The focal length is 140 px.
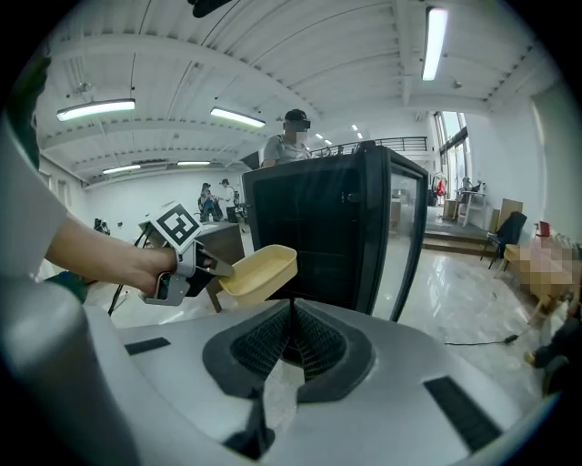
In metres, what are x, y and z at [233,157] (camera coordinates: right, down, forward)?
(-2.207, -2.865, 4.605)

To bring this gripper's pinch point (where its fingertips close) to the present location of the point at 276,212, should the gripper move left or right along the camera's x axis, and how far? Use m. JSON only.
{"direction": "left", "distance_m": 0.044}

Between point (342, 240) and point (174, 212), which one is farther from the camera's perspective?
point (342, 240)

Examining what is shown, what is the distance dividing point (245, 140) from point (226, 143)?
615 mm

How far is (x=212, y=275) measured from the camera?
237 millimetres

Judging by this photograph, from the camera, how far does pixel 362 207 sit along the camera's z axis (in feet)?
0.95

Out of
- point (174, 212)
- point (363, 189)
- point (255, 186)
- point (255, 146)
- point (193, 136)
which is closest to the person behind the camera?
point (174, 212)

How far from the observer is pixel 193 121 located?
7.052 feet

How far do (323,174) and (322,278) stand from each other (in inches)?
13.96

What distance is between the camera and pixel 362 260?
11.68 inches

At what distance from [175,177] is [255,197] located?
19.202 feet

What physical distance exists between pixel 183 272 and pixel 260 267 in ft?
0.63

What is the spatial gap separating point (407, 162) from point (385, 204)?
15.4cm

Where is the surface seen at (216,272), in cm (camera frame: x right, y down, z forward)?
(-14.3, 7.7, 23.9)

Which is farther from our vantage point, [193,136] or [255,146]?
[255,146]

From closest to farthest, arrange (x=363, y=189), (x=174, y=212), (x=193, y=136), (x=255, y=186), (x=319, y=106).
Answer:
1. (x=174, y=212)
2. (x=363, y=189)
3. (x=255, y=186)
4. (x=319, y=106)
5. (x=193, y=136)

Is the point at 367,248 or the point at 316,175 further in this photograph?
the point at 316,175

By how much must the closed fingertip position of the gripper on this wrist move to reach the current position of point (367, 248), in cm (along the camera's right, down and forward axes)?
(17.5, -1.9, 17.2)

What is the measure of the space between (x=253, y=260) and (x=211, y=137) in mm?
4449

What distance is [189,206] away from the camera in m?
4.57

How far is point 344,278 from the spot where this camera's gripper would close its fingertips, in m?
0.40

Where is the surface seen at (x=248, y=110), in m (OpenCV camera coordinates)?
(-0.899, -2.567, 2.261)

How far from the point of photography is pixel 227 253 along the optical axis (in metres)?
1.20

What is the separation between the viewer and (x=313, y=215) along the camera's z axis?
43.4 cm

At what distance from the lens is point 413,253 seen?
0.44m

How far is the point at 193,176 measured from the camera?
14.523 feet

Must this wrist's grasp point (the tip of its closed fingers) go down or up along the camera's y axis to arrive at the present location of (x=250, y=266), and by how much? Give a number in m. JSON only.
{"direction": "down", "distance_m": 0.030}
